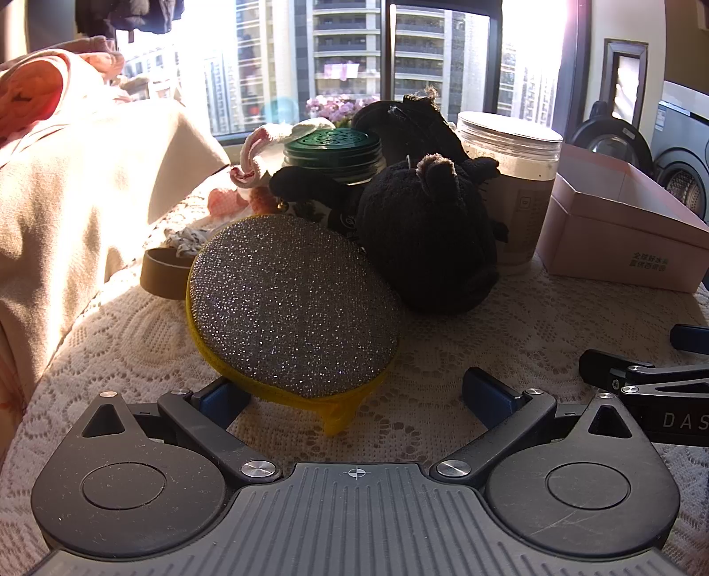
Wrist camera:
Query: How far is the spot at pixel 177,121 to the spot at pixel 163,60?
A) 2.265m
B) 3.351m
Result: A) 2.265m
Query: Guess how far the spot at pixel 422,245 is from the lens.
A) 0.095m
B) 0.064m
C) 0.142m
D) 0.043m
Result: C) 0.142m
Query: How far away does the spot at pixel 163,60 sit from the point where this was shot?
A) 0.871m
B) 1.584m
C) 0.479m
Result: B) 1.584m
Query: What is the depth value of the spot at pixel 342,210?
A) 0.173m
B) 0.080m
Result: A) 0.173m
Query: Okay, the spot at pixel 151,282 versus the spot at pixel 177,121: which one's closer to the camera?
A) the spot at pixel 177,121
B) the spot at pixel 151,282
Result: B) the spot at pixel 151,282
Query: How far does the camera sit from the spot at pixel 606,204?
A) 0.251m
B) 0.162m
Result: B) 0.162m
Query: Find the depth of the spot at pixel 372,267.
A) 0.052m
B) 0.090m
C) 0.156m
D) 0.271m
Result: C) 0.156m
